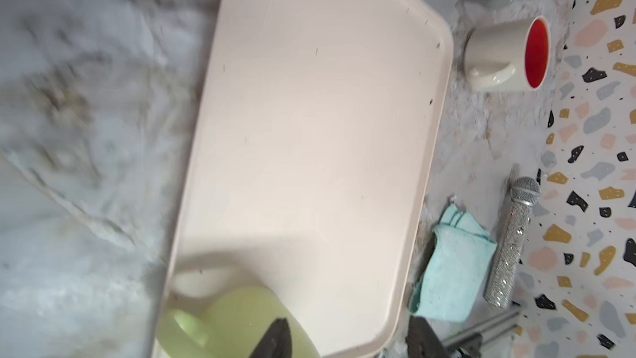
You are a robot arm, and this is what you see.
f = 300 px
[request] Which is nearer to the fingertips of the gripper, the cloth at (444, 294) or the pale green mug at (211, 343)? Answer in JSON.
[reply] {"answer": "pale green mug"}
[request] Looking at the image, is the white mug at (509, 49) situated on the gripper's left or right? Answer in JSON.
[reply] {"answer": "right"}
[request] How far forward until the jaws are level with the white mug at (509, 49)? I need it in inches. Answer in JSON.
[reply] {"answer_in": 12.6}
